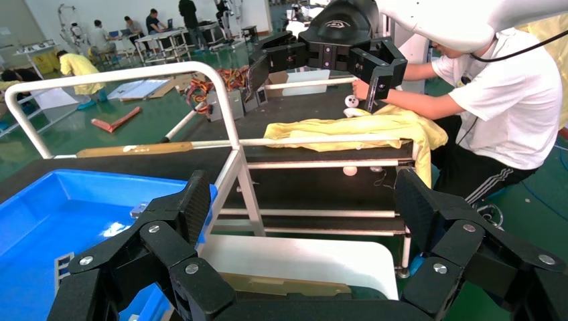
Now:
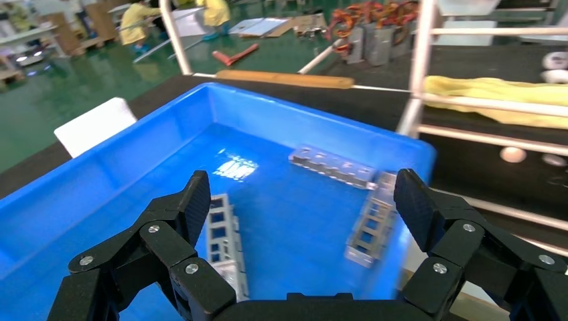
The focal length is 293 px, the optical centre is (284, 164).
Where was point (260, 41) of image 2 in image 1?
[143, 103]
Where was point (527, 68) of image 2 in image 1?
[337, 108]
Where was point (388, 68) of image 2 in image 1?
[243, 121]
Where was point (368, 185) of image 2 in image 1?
hidden
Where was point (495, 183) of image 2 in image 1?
[342, 194]
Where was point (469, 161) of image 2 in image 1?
[323, 181]
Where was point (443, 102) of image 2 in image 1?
[277, 143]
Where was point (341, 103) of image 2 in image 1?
[181, 163]
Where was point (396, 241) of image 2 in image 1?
hidden
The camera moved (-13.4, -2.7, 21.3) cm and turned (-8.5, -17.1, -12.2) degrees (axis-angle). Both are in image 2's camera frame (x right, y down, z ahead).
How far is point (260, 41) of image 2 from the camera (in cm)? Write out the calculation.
Match in image 1: (143, 103)
Lens distortion: small
Corrected for the turn = (143, 103) rotated by (8.5, 17.1, 12.2) degrees = (255, 44)
Shift in x = 255 − 260 = -5 px, too small to triangulate
Depth ≈ 453.0 cm
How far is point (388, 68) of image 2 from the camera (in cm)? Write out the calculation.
Match in image 1: (243, 121)
Lens distortion: small
Corrected for the turn = (243, 121) rotated by (8.5, 17.1, 12.2) degrees = (346, 76)
Shift in x = 346 − 388 = -42 px
Pixels from centre = 346 − 284 = 62 px
Depth = (focal length × move right − pixels from centre × move ahead) / shift = (293 × (-13.4) − 62 × 21.3) / (-42) = (-3926.2 − 1320.6) / (-42) = -5246.8 / (-42) = 124.9 cm
